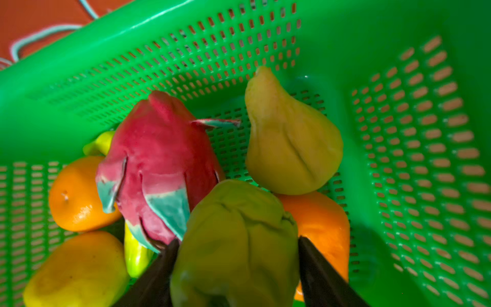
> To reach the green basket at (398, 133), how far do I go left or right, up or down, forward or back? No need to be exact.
Right by 10 cm, up by 5 cm and forward by 4 cm.
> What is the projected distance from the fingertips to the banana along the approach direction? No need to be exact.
Approximately 5 cm.
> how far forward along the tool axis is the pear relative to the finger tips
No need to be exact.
Approximately 4 cm.
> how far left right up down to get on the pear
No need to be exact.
Right by 3 cm and up by 4 cm.
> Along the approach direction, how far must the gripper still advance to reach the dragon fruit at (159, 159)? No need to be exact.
Approximately 3 cm.
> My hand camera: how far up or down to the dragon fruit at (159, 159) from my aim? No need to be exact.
Up by 3 cm.
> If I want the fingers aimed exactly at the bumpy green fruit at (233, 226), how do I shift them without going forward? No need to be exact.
Left by 0 cm and up by 3 cm.
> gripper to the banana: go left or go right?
Left.
